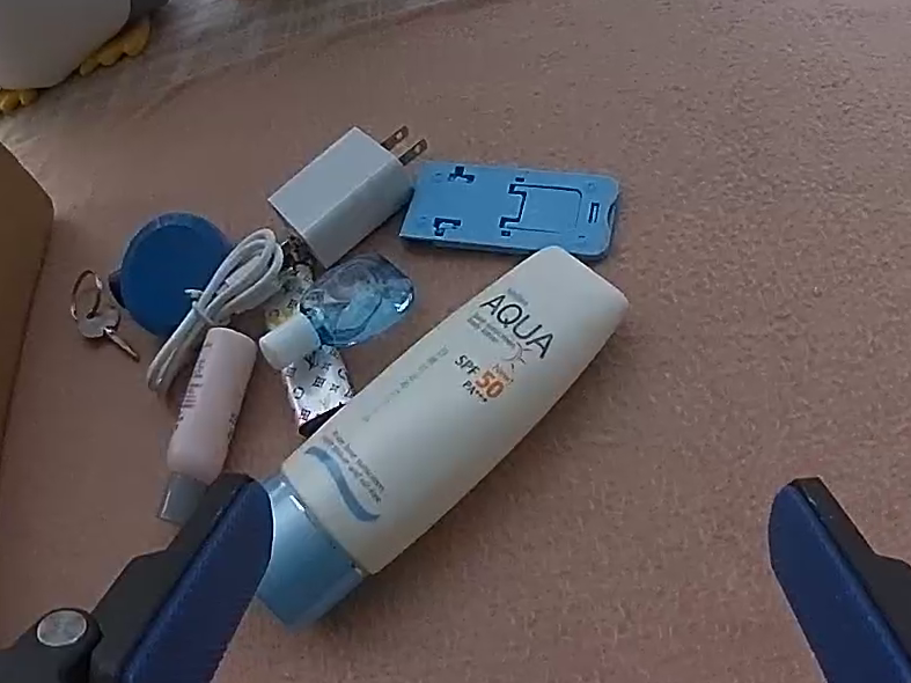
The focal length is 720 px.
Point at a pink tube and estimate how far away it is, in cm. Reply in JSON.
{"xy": [208, 401], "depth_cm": 22.6}
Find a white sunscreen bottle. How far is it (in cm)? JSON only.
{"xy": [469, 401], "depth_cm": 20.1}
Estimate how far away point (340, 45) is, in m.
0.348
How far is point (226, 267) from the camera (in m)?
0.250
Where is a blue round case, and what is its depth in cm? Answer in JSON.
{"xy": [168, 262], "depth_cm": 25.6}
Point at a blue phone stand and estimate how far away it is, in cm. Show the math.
Position in the image: (515, 210)
Opposite edges: (409, 201), (616, 220)
Size in pixels = √((616 − 409)² + (220 − 201)²) = 208 px
True size ≈ 7.8 cm
Distance from the camera = focal length × true size / size in pixels = 720 × 7.8 / 208 = 27.0 cm
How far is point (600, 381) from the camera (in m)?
0.225
